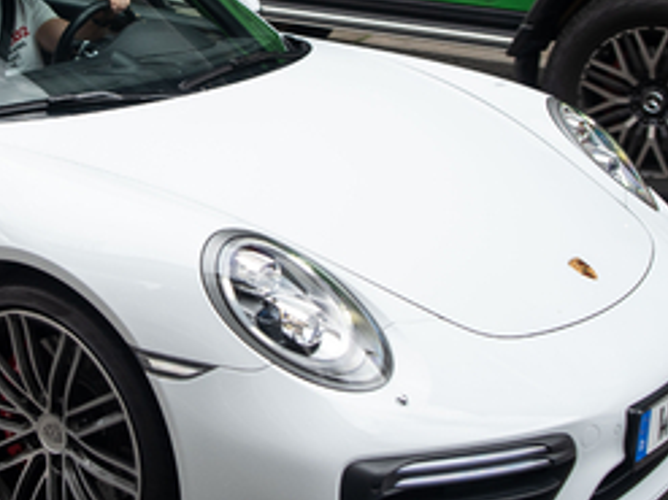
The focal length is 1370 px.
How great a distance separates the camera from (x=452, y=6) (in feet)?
21.1

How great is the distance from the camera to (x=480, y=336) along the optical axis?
272 centimetres

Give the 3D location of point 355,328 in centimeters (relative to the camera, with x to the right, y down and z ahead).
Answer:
(4, 15, 264)

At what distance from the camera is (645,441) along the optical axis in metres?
2.81

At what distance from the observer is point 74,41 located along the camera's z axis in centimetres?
363

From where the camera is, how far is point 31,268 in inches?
110

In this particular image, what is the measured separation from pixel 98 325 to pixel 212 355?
289 millimetres

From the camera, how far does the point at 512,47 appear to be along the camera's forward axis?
611 cm

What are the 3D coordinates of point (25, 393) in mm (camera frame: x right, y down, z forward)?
(-650, 301, 2875)

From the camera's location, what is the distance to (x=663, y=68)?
5.73 meters

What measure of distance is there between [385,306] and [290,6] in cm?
434

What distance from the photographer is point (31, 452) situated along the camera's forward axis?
2913 mm

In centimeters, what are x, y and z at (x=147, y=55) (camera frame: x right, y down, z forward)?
(-51, -53, 365)

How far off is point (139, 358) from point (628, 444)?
97 centimetres

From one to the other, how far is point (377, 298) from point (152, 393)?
47 cm

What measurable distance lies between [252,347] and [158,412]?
0.25 m

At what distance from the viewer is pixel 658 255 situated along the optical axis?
3328mm
